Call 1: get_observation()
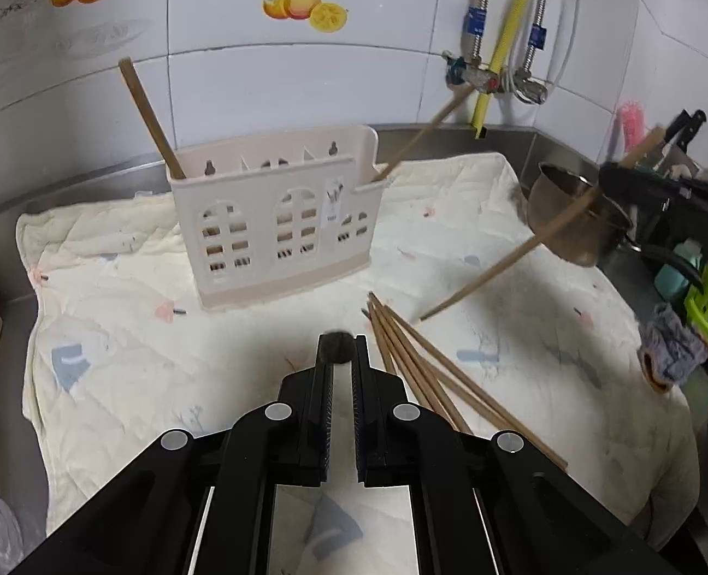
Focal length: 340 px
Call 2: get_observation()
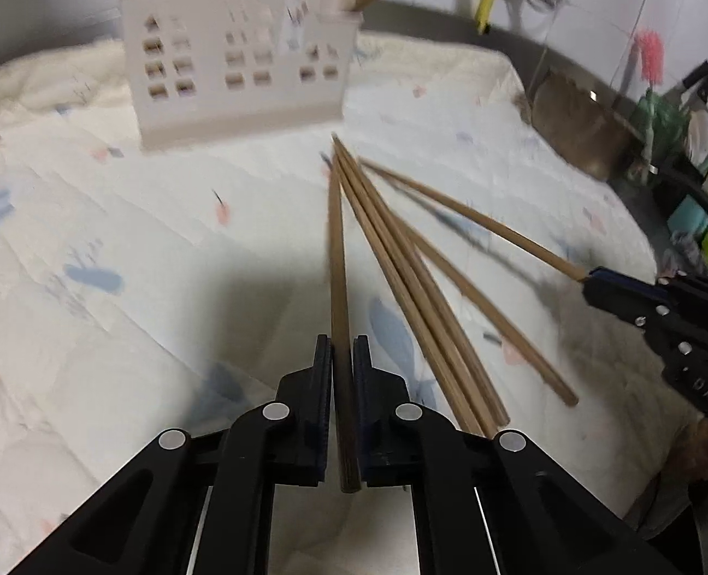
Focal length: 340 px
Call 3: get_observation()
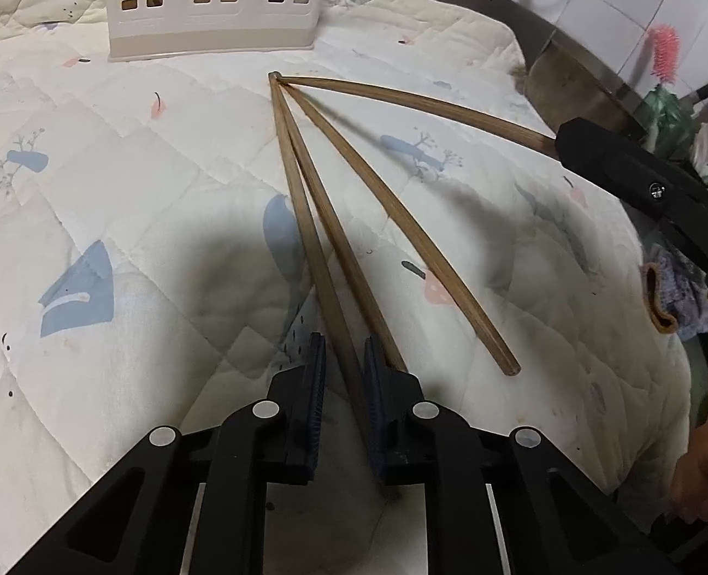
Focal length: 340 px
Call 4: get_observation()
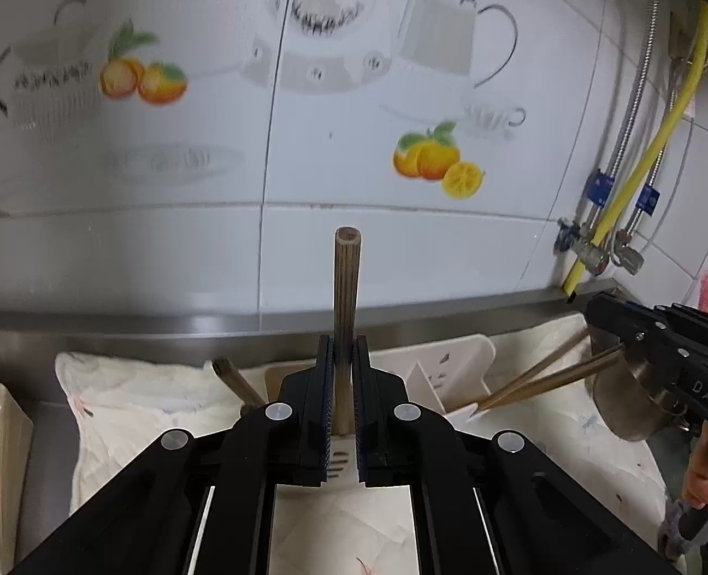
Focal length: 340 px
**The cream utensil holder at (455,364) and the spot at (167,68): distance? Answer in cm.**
Roughly 33.1 centimeters.

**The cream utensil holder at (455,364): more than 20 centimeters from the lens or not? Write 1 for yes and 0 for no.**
1

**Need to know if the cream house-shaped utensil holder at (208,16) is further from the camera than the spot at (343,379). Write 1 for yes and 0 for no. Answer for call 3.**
1

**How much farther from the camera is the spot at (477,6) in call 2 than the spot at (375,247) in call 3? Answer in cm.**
18.9 centimeters.

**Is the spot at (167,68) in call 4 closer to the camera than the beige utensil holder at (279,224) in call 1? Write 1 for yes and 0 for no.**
1

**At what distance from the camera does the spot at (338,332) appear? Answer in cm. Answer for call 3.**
Roughly 13.0 centimeters.

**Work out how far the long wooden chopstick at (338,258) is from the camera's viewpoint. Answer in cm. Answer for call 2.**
Roughly 18.7 centimeters.

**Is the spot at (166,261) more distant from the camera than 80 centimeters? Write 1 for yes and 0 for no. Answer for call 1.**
0

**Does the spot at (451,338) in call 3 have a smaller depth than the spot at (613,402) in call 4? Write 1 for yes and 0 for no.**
1

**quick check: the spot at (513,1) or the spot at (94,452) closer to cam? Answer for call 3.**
The spot at (94,452).

